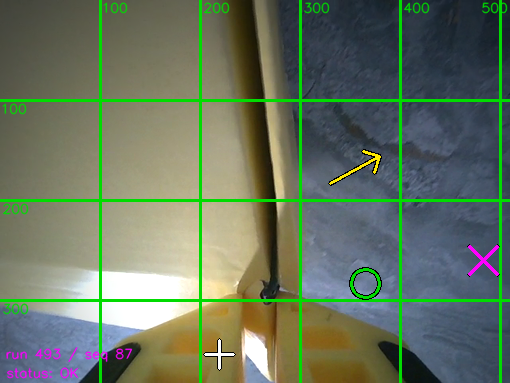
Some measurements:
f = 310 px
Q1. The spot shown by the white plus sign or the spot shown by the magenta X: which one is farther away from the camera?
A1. The spot shown by the magenta X is the more distant one.

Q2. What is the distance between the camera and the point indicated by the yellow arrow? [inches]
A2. 4.2 inches or so.

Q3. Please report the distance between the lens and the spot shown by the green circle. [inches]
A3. I'd say 4.6 inches.

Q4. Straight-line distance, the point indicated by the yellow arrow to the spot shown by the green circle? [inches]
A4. 1.9 inches

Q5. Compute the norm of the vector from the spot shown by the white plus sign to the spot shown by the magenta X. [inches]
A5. Best guess: 3.7 inches.

